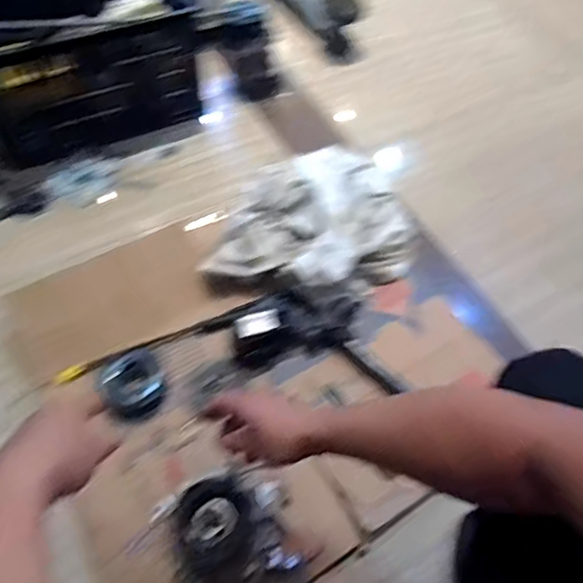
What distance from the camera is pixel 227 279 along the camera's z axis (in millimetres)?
1001

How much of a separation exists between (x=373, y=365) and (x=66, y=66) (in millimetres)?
939

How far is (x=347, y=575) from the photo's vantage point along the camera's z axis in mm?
800

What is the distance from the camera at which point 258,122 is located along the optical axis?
131.3 centimetres

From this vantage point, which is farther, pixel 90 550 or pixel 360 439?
pixel 90 550

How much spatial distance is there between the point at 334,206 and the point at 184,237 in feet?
0.937

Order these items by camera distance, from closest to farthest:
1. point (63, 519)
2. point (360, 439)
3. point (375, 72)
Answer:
point (360, 439), point (63, 519), point (375, 72)

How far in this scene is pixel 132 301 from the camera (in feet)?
3.288

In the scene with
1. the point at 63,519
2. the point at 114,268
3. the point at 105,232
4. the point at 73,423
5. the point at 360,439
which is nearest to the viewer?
the point at 73,423

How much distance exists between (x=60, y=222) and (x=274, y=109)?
57.9cm

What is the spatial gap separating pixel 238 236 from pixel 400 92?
954mm

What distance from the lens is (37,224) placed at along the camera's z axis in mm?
1206

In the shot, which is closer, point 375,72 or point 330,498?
point 330,498

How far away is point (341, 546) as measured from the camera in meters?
0.816

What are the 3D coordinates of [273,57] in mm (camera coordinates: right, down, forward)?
(-49, -626, 1387)

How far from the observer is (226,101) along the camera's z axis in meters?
1.361

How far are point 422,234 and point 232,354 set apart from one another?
19.08 inches

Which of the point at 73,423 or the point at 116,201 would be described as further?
the point at 116,201

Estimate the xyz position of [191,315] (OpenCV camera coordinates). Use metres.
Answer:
(-0.183, 0.040, 1.017)

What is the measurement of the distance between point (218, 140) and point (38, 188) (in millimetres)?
436

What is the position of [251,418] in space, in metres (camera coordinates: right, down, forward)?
(-0.040, 0.125, 0.570)

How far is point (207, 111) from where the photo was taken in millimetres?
1347

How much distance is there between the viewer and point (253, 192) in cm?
104.8
